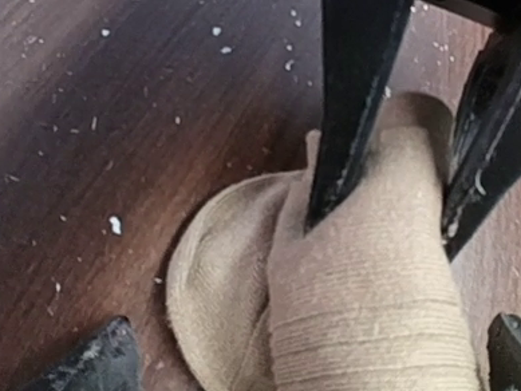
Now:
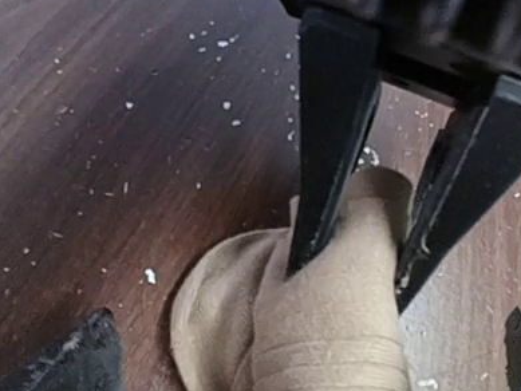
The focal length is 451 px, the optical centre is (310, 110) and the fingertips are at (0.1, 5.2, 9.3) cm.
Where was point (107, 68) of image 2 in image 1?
out of view
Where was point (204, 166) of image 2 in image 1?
[185, 99]
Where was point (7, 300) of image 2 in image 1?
out of view
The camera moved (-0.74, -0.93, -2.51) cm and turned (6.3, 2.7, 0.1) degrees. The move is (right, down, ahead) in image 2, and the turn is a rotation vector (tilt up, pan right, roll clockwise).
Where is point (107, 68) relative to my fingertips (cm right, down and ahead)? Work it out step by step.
Same point in image 1: out of view, so can't triangulate
Depth by eye ≈ 18.1 cm
Right of the camera ≈ -8.8 cm
Down from the camera ≈ -1.8 cm
Offset = (right, down, depth) − fingertips = (-8.8, -1.8, 18.1) − (0.1, 5.2, 9.3) = (-8.9, -7.0, 8.8) cm
Would closing now pinch that exact spot? no
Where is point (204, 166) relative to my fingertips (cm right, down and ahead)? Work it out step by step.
Same point in image 1: (185, 99)
Lens distortion: small
Corrected for the turn = (185, 99) rotated by (-6.3, -2.7, -0.1) degrees = (161, 149)
Disparity in x = 161 − 204 = -43 px
Pixels from centre = 161 − 310 = -149 px
Depth = (focal length × move right − pixels from centre × move ahead) / disparity = (451 × (-0.74) − (-149) × (-2.51)) / (-43) = (-333.74 − 373.99) / (-43) = -707.73 / (-43) = 16.5 cm
Right of the camera = (x − centre x) × depth / focal length = (204 − 310) × 16.5 / 451 = -3.9 cm
Down from the camera = (y − centre y) × depth / focal length = (166 − 110) × 16.5 / 451 = 2.0 cm
Offset = (right, down, depth) − fingertips = (-3.9, 2.0, 16.5) − (0.1, 5.2, 9.3) = (-4.0, -3.2, 7.2) cm
Would closing now pinch that exact spot? no
